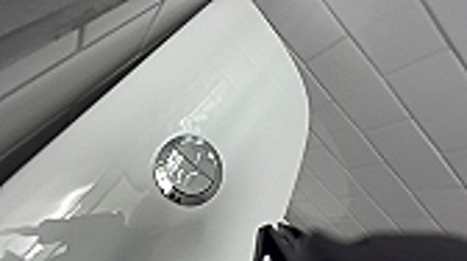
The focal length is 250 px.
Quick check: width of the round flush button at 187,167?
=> Best guess: 2 inches.
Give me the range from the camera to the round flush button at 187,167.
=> I'd estimate 8 inches.
